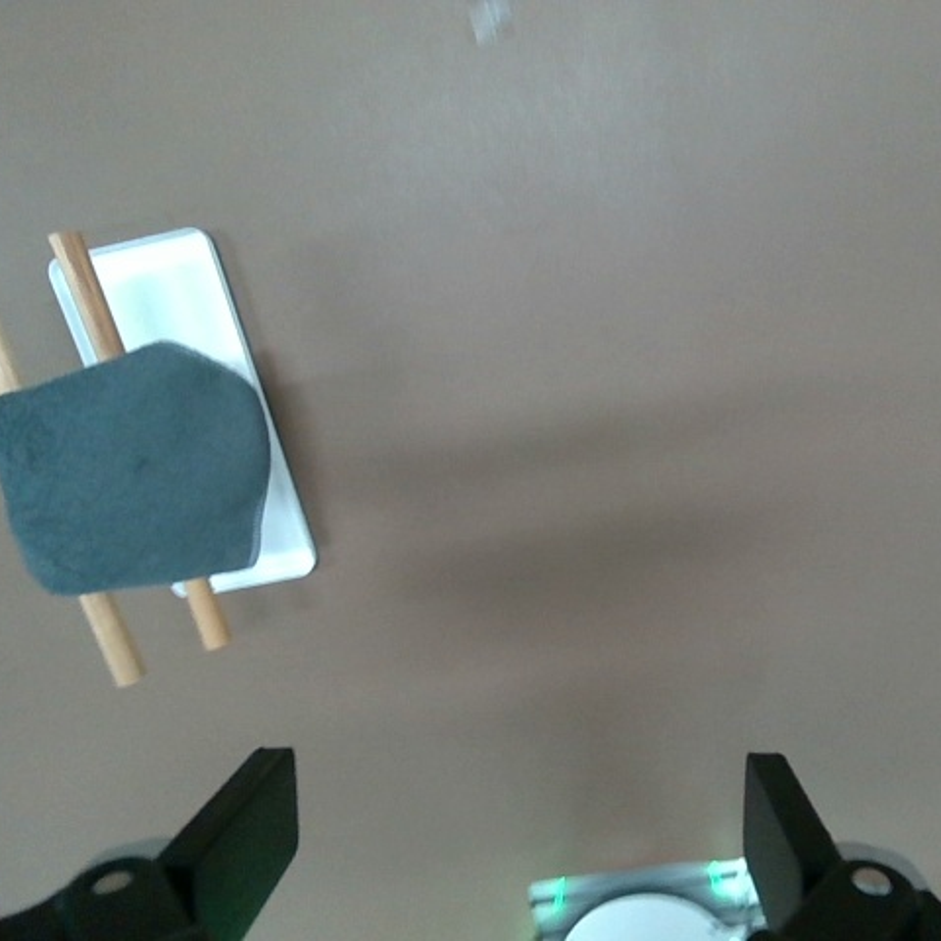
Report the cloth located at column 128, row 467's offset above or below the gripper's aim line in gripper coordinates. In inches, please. up 1.9 inches
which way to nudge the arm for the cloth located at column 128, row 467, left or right left
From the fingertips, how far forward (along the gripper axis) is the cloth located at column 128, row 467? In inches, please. 9.4 inches
